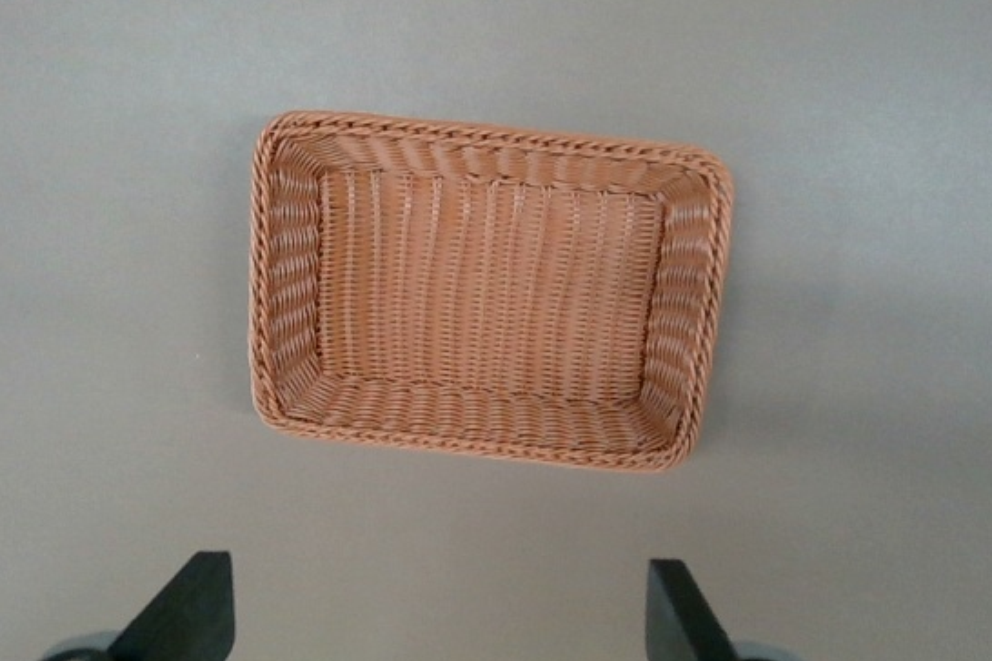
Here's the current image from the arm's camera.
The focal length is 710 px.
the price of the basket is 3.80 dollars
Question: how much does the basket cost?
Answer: 3.80 dollars

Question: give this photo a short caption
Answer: an empty woven basket seen from above, in front of an open gripper.

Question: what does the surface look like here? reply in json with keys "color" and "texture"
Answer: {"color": "grey", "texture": "smooth"}

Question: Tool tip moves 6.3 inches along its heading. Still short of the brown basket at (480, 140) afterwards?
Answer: Yep.

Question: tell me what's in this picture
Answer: an empty brown woven basket sits on a plain grey surface, with two dark gripper fingers showing at the bottom edge.

